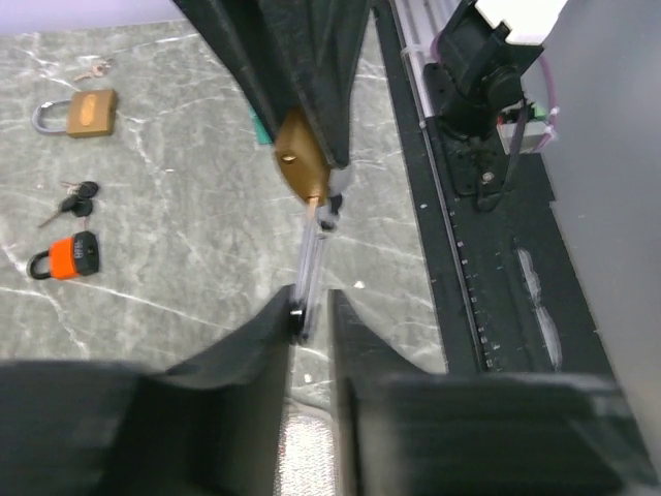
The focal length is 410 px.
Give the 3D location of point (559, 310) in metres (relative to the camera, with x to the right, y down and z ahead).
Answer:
(0.232, 0.060, 0.404)

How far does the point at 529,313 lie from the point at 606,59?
385 millimetres

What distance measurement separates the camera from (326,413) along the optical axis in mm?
365

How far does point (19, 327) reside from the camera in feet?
1.34

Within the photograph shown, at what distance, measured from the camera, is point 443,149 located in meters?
0.48

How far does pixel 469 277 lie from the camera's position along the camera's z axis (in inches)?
16.58

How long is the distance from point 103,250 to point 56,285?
0.193ft

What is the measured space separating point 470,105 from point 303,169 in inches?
14.00

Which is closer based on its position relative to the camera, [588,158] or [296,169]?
[296,169]

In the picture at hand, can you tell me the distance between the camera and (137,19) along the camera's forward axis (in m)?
0.59

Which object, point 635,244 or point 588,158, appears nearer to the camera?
point 635,244

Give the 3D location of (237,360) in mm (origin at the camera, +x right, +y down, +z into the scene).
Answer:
(-19, 23, 83)

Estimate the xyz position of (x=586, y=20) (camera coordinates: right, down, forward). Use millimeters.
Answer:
(363, -326, 566)

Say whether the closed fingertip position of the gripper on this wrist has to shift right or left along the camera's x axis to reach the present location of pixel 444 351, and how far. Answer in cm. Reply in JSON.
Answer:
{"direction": "right", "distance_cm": 12.0}

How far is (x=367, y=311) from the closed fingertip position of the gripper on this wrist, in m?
0.27

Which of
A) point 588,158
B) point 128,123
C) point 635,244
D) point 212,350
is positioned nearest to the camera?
point 212,350

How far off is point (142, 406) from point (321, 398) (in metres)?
0.36

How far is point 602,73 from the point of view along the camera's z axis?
1.726 ft

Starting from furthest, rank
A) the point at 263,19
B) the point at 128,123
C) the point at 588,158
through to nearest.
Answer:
the point at 128,123 > the point at 588,158 > the point at 263,19

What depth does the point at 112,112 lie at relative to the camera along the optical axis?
506mm

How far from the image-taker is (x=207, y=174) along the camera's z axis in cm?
47.7

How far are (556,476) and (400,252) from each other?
0.41m

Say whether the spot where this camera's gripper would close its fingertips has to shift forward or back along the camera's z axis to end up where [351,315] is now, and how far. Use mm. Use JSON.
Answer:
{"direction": "back", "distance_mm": 35}

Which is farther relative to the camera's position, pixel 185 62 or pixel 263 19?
pixel 185 62

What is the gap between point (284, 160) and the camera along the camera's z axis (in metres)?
0.14

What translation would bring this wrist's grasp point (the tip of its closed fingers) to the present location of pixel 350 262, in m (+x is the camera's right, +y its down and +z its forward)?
(0.029, -0.005, 0.282)

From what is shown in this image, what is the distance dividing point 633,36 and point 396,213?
439mm
